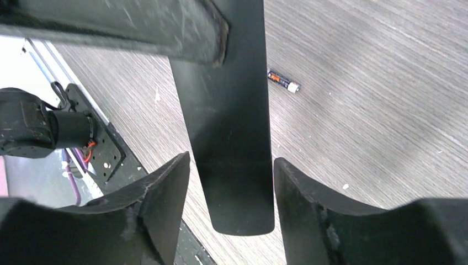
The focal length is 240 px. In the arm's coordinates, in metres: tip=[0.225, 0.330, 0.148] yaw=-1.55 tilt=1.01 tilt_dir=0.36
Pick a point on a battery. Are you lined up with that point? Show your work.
Battery: pixel (291, 85)
Where the gripper would land, going straight down: (230, 160)
Gap right in the image ≈ 0.008 m
Gap up in the image ≈ 0.073 m
Image right, in the arm's axes = (cos(yaw), sin(yaw)) = (cos(-1.55), sin(-1.55)) = (0.021, -1.000)
Image up, in the arm's axes = (-sin(yaw), cos(yaw)) = (1.000, 0.021)
Move = gap right × image right + gap up × image up = 0.008 × (0.021, -1.000) + 0.073 × (1.000, 0.021) = (0.073, -0.006) m
Target = tip + move = (0.225, 0.330) + (0.073, -0.006) = (0.298, 0.324) m
Length of the move = √(0.073² + (-0.006)²) = 0.073 m
Lined up (within 0.02 m)? 0.073 ≥ 0.02, so no
